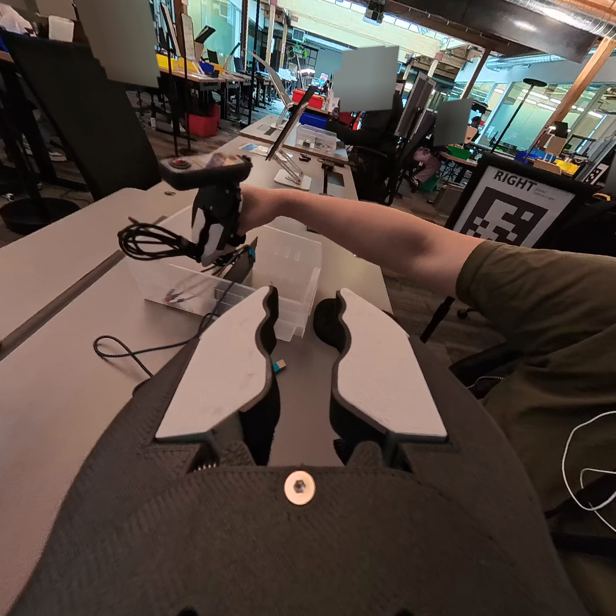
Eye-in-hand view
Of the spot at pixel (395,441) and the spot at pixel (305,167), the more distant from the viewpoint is the spot at pixel (305,167).
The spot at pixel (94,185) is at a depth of 0.770 metres.
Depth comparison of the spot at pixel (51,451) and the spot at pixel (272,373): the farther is the spot at pixel (51,451).
